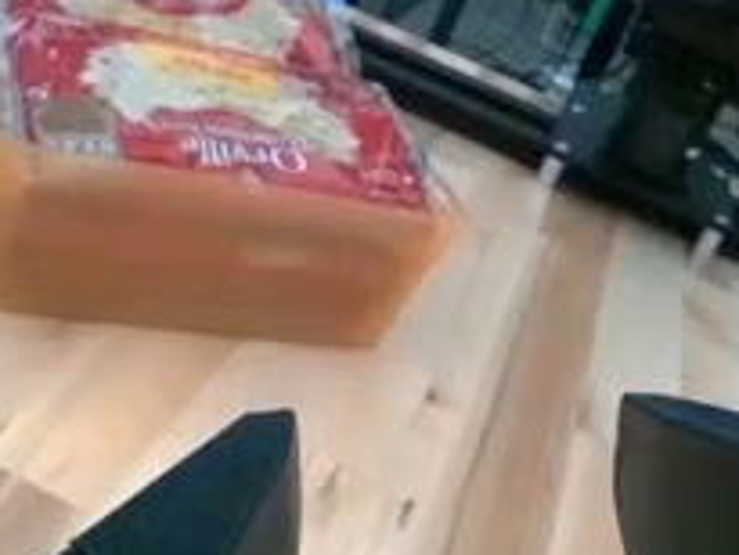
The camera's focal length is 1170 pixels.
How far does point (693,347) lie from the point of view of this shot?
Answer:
Approx. 617 mm.
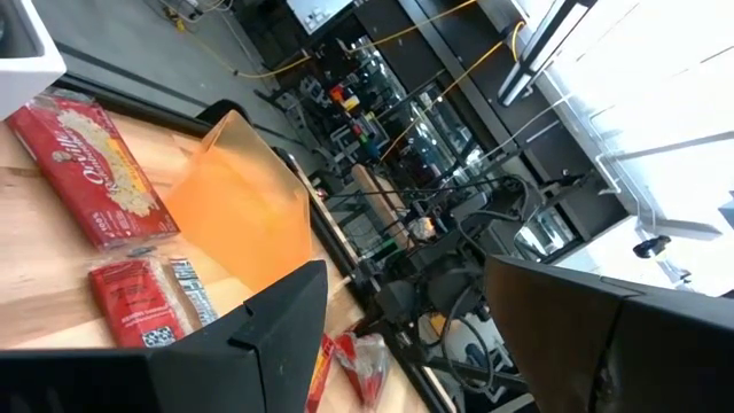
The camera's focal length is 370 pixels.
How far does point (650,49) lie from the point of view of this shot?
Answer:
Approx. 3180 mm.
